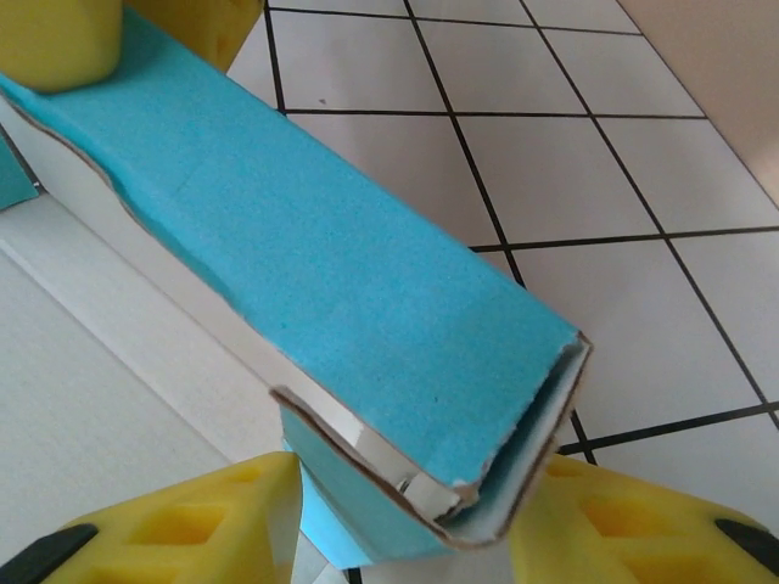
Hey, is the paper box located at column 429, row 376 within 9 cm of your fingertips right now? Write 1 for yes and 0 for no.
1
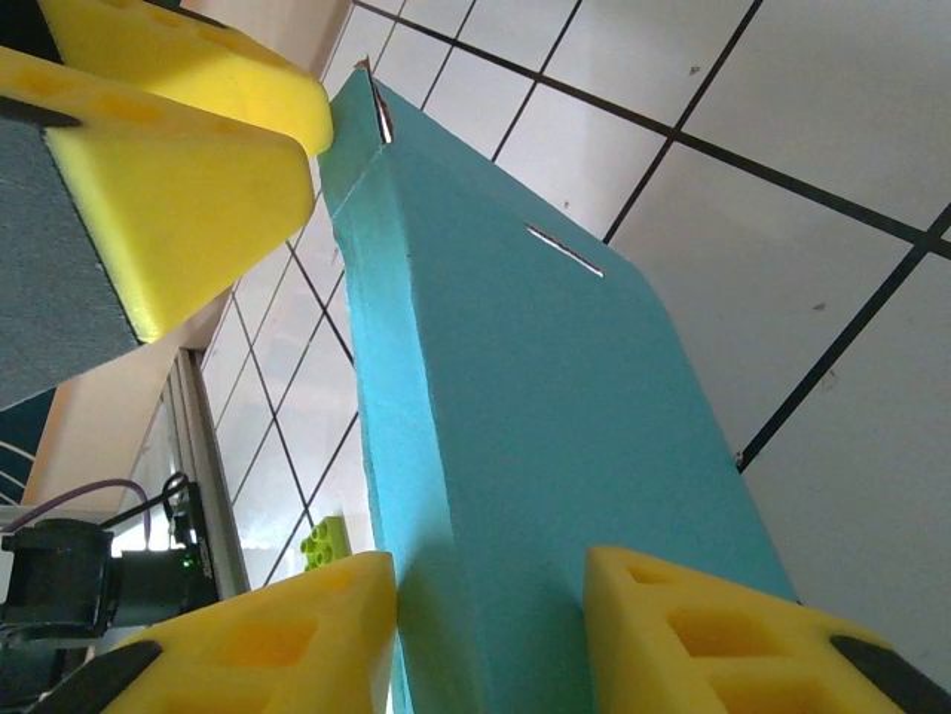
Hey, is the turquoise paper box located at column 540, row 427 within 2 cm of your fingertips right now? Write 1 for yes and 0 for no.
0
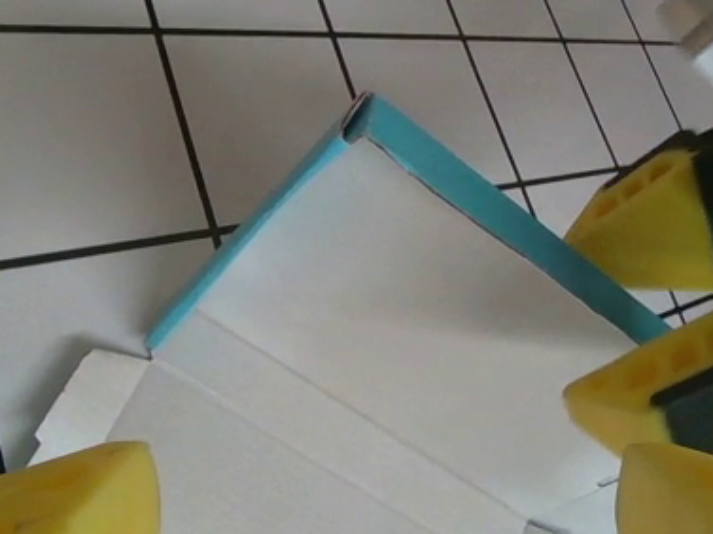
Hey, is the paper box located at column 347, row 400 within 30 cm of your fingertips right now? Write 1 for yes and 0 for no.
1
